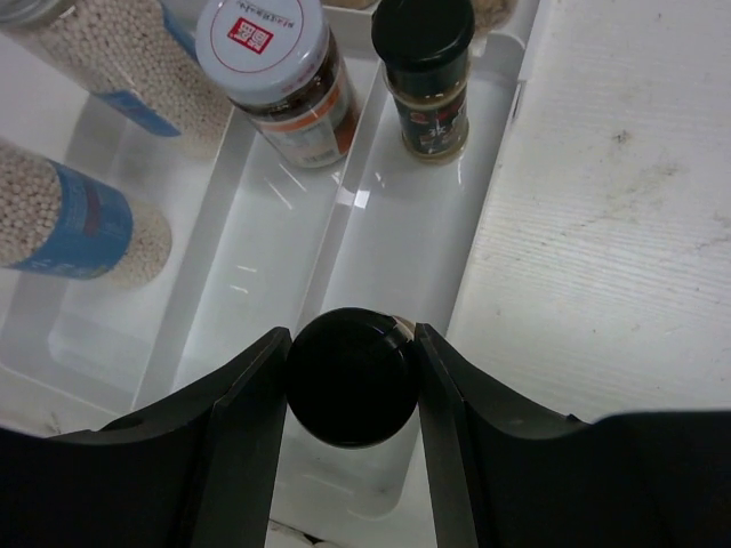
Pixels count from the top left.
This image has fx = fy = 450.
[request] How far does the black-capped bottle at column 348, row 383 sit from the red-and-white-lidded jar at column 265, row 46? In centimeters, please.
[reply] 15.5 cm.
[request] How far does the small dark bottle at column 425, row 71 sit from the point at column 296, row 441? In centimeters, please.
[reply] 21.0 cm.
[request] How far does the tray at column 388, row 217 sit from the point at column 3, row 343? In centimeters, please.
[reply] 28.6 cm.
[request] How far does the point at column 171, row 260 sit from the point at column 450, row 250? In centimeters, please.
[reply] 18.4 cm.
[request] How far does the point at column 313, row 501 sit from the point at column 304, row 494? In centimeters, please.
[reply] 0.7 cm.
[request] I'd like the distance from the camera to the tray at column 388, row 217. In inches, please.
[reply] 10.9 in.
